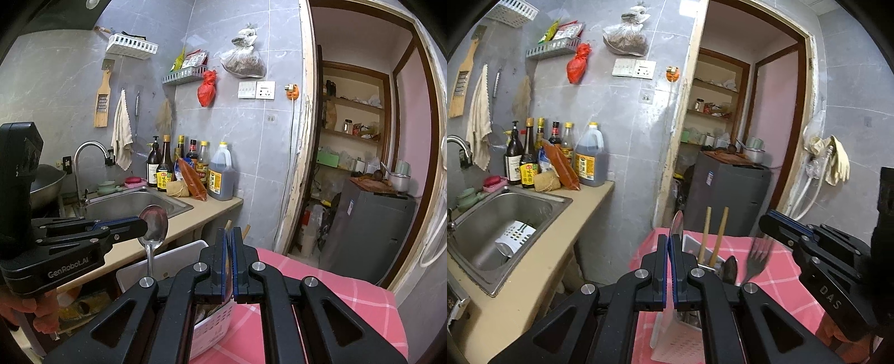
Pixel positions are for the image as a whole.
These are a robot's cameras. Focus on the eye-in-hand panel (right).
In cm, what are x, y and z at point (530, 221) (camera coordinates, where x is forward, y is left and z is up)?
(47.4, 50.3, -9.7)

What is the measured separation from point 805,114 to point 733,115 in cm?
125.9

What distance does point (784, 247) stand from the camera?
0.453 metres

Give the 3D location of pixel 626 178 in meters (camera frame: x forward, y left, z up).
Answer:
(0.739, 0.183, 0.073)

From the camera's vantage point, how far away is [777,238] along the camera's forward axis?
12.1 cm

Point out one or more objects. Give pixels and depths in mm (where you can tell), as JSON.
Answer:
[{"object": "fork", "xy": [757, 259]}, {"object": "steel spoon", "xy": [677, 227], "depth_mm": 131}, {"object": "basket", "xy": [690, 246], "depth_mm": 198}, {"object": "dark spoon", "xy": [729, 270], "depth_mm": 184}, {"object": "steel sink", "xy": [489, 224]}, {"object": "grey appliance", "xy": [729, 193], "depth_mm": 1192}]

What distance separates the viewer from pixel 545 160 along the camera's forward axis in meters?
0.539

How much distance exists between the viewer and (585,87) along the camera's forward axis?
572 mm

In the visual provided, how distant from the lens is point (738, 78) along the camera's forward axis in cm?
163.7

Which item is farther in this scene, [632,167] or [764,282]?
[632,167]

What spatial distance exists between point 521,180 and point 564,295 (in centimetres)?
77.1

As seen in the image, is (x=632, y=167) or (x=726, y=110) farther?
(x=726, y=110)

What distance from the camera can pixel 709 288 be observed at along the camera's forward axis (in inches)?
2.65

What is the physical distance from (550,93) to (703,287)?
2.993ft

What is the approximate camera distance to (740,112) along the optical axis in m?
1.722

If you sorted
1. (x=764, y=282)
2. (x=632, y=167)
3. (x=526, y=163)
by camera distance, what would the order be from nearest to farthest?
(x=764, y=282) → (x=526, y=163) → (x=632, y=167)

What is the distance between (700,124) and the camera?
1942 mm

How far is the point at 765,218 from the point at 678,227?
0.080 meters
